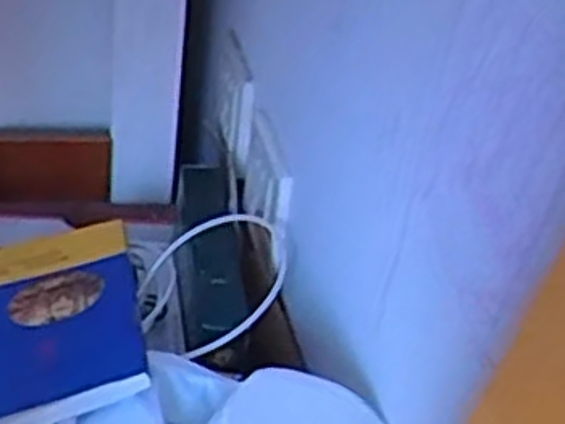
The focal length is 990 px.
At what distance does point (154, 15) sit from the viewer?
752mm

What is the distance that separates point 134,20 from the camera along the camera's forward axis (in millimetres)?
752

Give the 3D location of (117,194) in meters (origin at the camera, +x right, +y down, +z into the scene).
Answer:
(-0.138, -0.015, 0.824)

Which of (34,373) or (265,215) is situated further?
(265,215)

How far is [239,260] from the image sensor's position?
2.162 ft

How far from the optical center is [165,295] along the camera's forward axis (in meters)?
0.65

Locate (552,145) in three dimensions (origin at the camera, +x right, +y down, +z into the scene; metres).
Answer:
(0.087, -0.021, 0.329)

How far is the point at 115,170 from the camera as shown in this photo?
0.81 metres

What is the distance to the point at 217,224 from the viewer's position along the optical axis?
0.66 m

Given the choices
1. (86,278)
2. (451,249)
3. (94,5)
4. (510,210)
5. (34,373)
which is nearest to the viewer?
(510,210)

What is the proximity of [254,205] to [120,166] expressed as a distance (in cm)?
17.9

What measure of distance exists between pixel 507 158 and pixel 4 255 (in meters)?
0.42

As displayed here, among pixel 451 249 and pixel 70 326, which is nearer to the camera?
pixel 451 249

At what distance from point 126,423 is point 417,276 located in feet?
0.58

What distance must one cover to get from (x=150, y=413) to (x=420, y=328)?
0.16 meters

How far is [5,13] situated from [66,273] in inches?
8.82

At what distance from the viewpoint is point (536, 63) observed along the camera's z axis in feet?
1.12

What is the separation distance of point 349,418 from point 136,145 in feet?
1.32

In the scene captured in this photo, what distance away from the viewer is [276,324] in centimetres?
63.7

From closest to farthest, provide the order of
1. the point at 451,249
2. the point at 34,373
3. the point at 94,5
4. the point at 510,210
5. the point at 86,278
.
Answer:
the point at 510,210 < the point at 451,249 < the point at 34,373 < the point at 86,278 < the point at 94,5

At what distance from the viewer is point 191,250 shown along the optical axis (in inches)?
27.04

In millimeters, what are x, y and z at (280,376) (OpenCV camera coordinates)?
(-1, 78, 467)

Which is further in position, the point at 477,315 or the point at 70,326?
the point at 70,326
